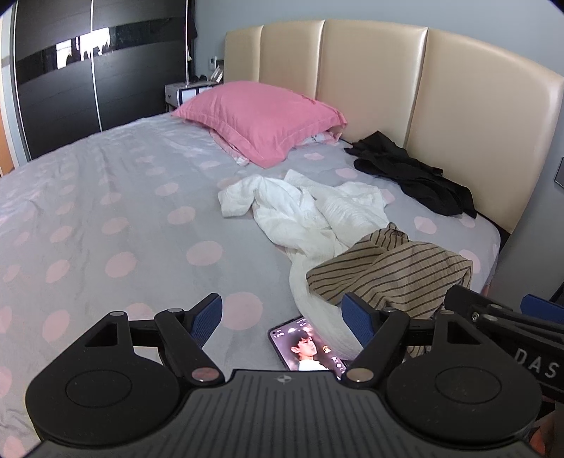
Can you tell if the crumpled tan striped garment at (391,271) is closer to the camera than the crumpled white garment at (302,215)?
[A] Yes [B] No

A

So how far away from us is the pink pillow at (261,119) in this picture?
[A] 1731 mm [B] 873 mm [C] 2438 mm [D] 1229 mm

B

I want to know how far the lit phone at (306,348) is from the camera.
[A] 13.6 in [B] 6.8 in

A

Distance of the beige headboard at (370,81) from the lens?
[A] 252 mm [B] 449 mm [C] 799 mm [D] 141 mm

C

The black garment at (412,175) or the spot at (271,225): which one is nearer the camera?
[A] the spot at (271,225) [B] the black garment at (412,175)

A

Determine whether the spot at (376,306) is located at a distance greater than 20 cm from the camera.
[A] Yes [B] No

A

